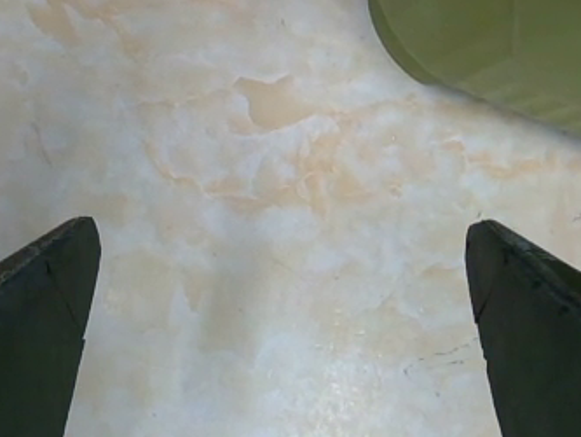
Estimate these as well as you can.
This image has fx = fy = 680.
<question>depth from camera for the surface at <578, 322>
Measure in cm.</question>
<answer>9.5</answer>
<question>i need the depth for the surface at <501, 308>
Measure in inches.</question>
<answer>5.1</answer>
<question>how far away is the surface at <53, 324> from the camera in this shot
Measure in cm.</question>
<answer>12.3</answer>
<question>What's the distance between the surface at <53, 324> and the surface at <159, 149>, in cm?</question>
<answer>21.0</answer>
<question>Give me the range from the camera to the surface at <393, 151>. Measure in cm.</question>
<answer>36.4</answer>
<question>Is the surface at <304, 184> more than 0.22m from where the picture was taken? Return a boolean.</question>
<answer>true</answer>
